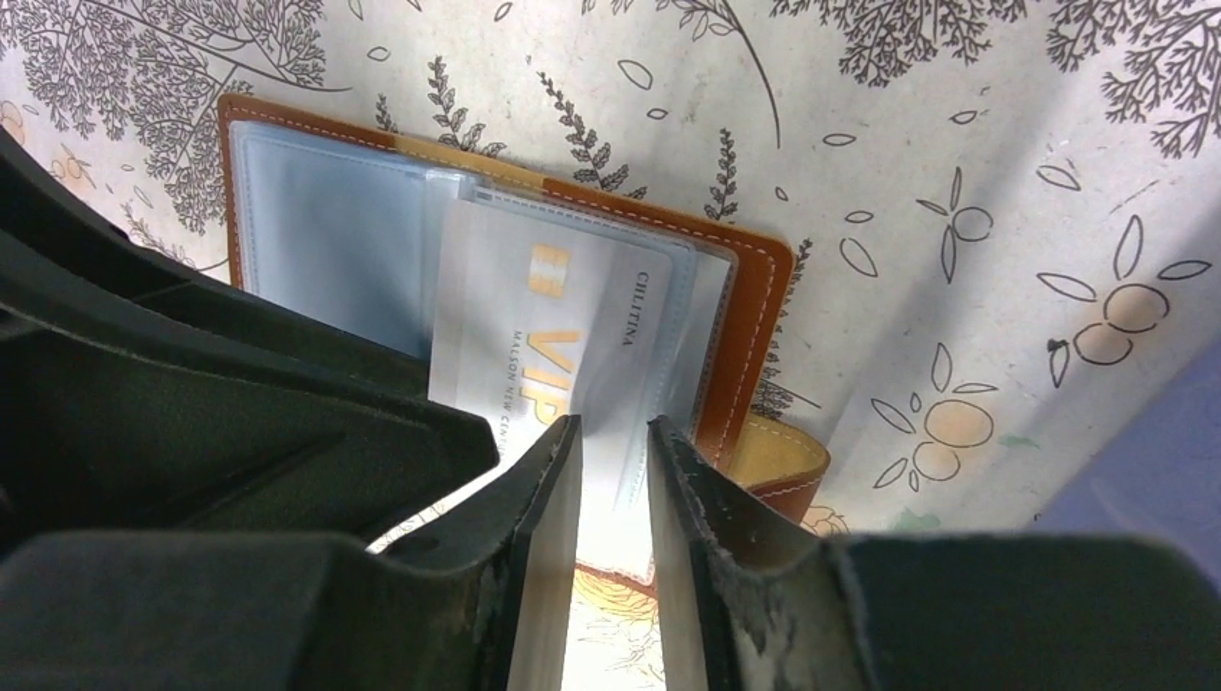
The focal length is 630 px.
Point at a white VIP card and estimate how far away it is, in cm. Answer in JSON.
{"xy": [549, 291], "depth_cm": 14.2}
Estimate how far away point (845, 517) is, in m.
0.147
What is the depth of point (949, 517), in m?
0.138
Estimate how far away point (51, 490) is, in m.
0.099
